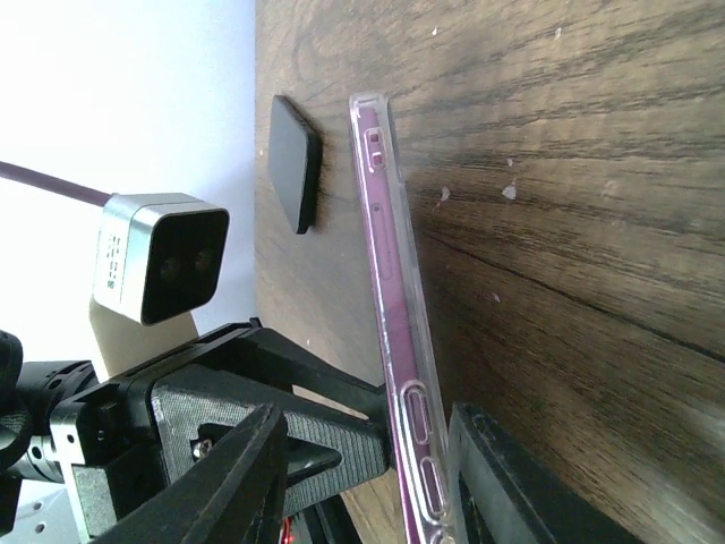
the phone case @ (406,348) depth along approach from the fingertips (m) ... 0.018
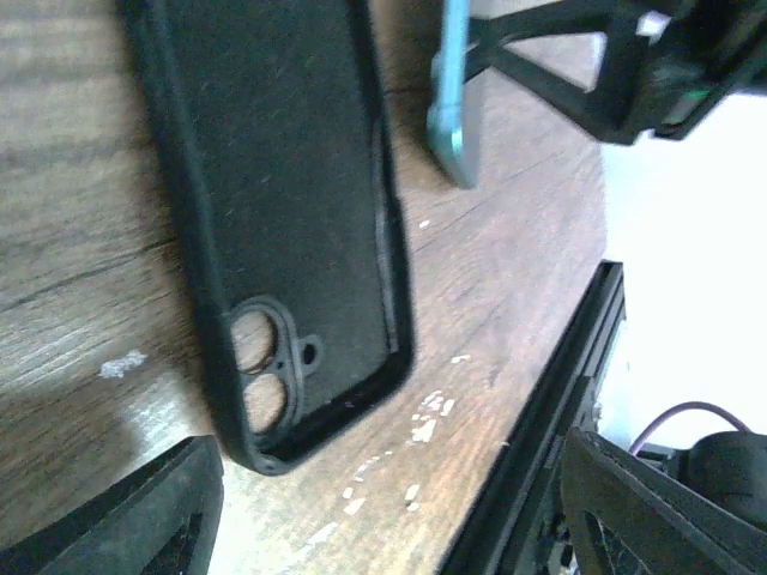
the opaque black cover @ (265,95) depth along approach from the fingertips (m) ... 0.063
